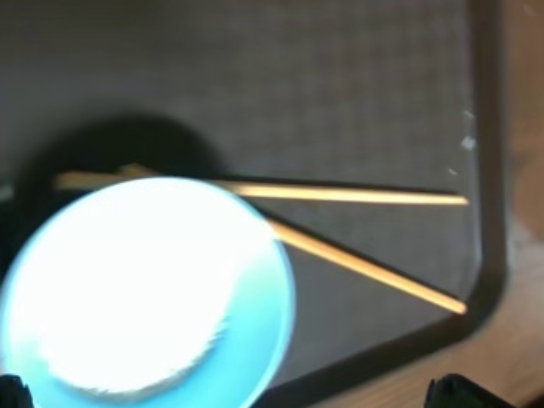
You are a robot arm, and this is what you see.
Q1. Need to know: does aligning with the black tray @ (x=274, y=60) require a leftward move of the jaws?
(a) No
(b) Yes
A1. a

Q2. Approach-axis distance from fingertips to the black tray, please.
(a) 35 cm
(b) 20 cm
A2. b

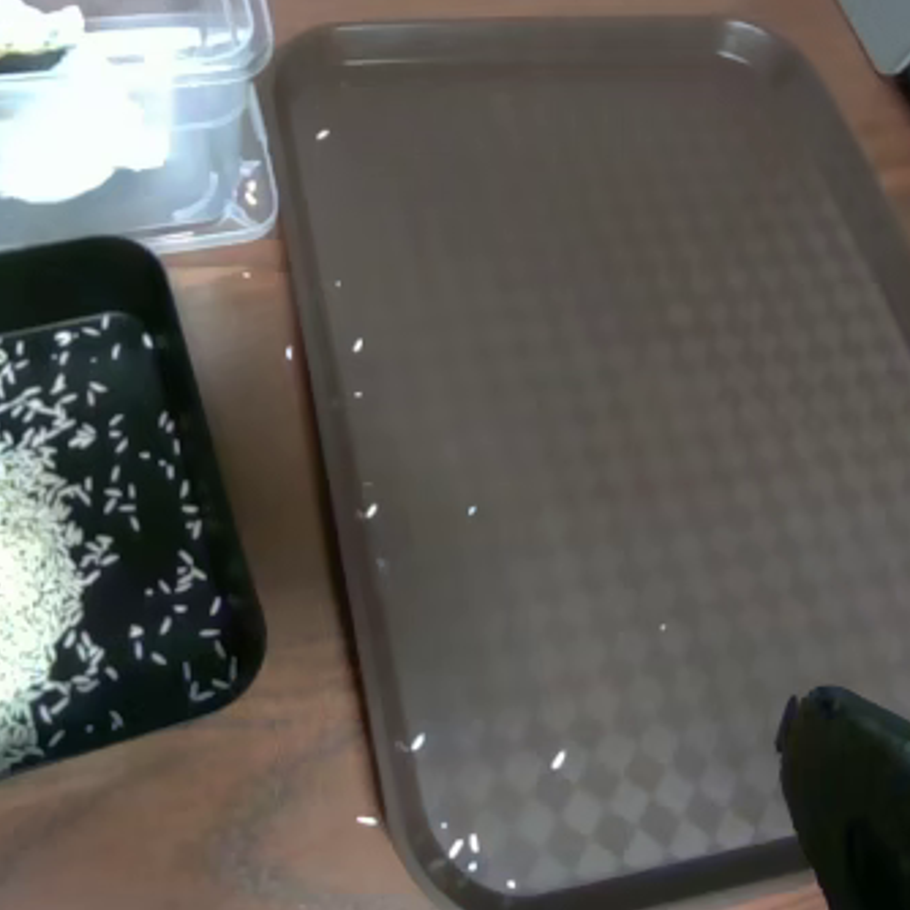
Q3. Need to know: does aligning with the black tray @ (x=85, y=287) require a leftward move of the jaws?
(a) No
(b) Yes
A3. b

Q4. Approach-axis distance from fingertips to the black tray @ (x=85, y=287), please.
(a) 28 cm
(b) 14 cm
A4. a

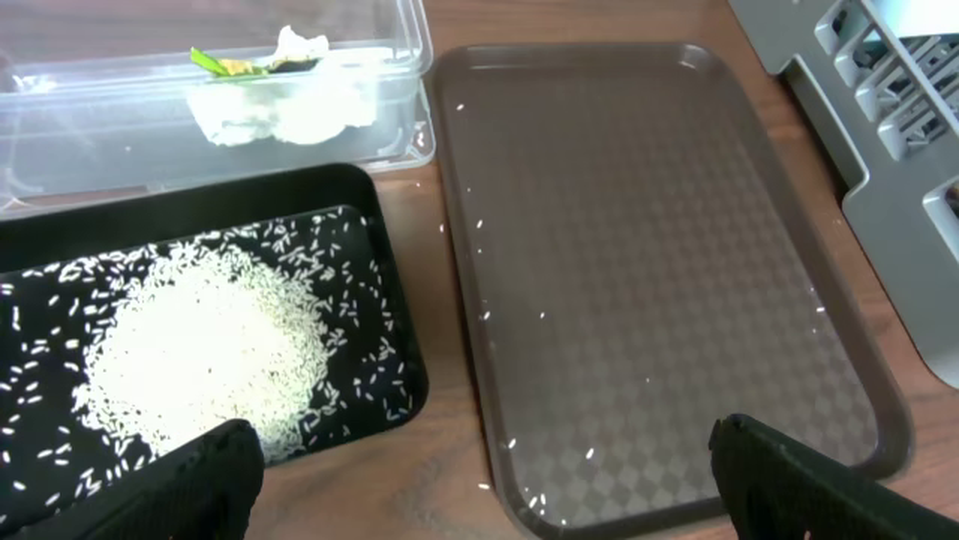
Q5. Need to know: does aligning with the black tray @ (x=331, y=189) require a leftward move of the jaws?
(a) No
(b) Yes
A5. b

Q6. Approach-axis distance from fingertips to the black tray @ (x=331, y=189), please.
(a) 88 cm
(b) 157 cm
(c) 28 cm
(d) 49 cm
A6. c

